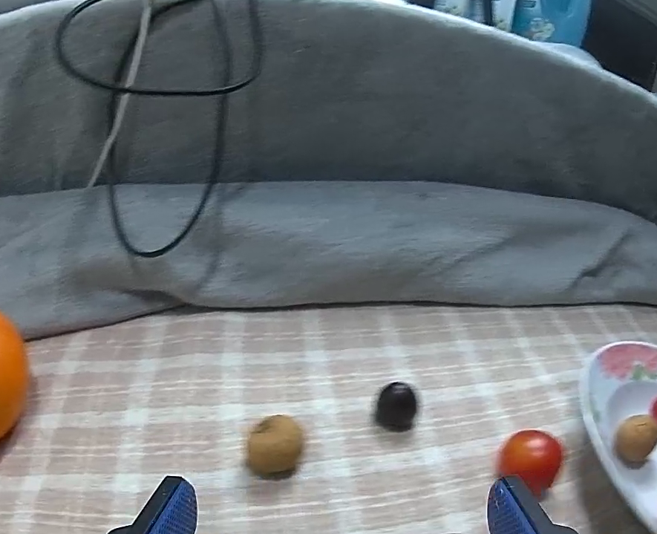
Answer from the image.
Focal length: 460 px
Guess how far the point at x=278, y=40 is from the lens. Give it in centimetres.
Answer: about 25.9 cm
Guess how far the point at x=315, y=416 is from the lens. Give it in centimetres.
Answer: about 21.9 cm
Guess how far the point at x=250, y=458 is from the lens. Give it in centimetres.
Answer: about 17.8 cm
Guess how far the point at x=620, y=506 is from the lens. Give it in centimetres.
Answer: about 18.0 cm
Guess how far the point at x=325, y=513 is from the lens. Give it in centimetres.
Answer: about 17.1 cm
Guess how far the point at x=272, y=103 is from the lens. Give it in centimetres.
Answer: about 28.1 cm
